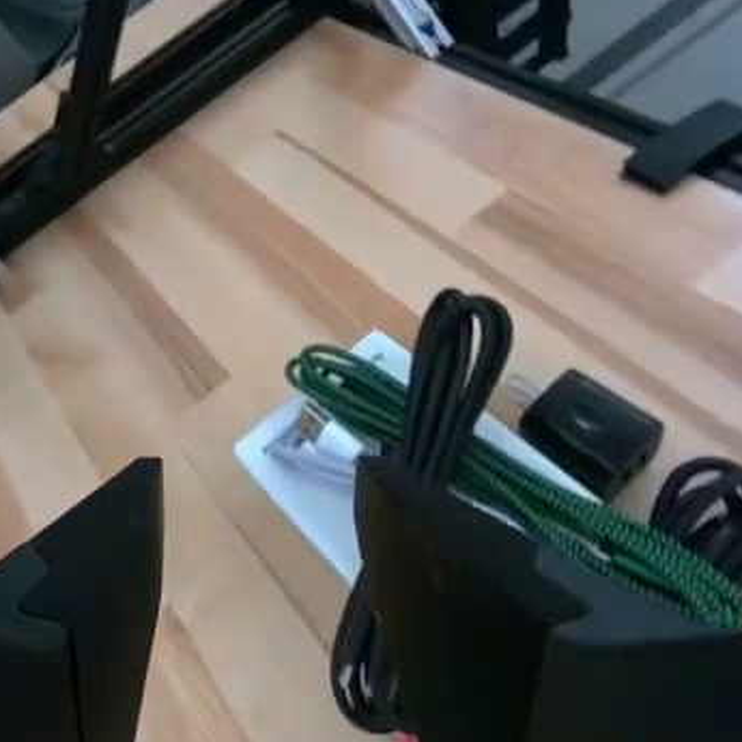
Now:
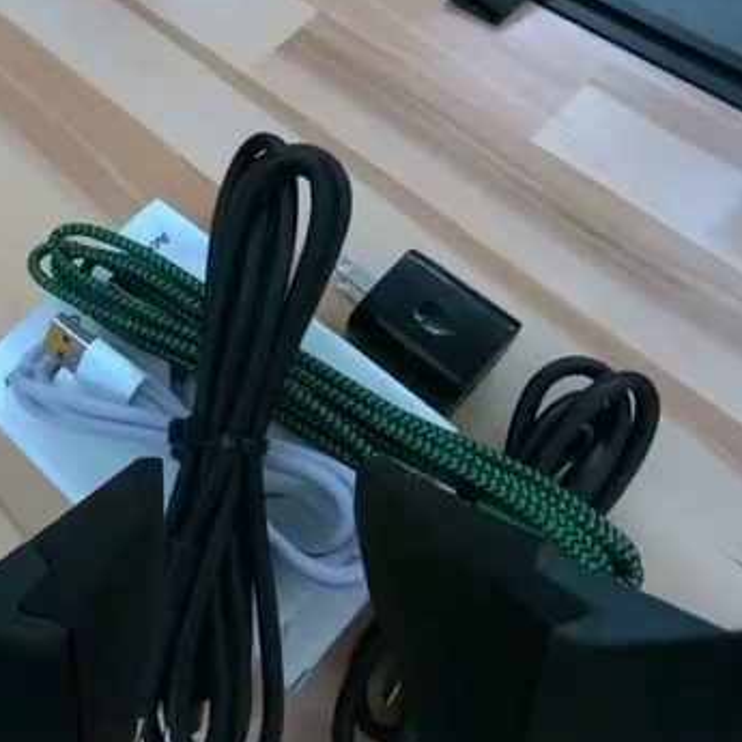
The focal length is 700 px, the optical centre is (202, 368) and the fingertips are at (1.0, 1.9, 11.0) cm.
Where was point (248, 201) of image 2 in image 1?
[438, 332]
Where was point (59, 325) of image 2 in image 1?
[306, 410]
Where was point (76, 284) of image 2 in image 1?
[317, 385]
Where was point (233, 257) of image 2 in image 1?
[427, 369]
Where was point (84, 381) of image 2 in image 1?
[321, 449]
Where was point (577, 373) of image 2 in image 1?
[712, 467]
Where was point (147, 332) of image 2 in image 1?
[366, 419]
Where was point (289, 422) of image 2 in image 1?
[467, 487]
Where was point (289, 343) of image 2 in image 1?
[463, 429]
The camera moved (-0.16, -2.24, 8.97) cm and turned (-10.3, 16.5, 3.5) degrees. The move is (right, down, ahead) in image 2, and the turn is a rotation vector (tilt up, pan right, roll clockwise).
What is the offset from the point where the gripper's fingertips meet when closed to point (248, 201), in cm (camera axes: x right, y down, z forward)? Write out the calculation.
Match in image 1: (438, 332)
Lens distortion: small, but there's too little parallax to triangulate reliably
Depth ≈ 15.1 cm
Right of the camera = (x - centre x) · depth / focal length = (248 - 202) · 15.1 / 700 = 1.0 cm
Down from the camera = (y - centre y) · depth / focal length = (201 - 368) · 15.1 / 700 = -3.6 cm
Offset = (right, down, depth) - fingertips = (1.0, -3.6, 15.1) - (1.0, 1.9, 11.0) = (0.0, -5.5, 4.1) cm
Between the fingers? no
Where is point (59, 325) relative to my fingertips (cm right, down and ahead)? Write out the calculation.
Match in image 1: (306, 410)
Lens distortion: small
Corrected for the turn = (306, 410) rotated by (10.3, -16.5, -3.5) degrees = (101, 283)
Shift in x = 101 - 59 = 42 px
Pixels from centre = 101 - 202 = -101 px
Depth = (focal length · move right - pixels from centre · move ahead) / shift = (700 · (-0.16) - (-101) · 8.97) / 42 = (-112 - (-905.97)) / 42 = 793.97 / 42 = 18.9 cm
Right of the camera = (x - centre x) · depth / focal length = (59 - 202) · 18.9 / 700 = -3.9 cm
Down from the camera = (y - centre y) · depth / focal length = (325 - 368) · 18.9 / 700 = -1.2 cm
Offset = (right, down, depth) - fingertips = (-3.9, -1.2, 18.9) - (1.0, 1.9, 11.0) = (-4.9, -3.1, 7.9) cm
Between the fingers? no
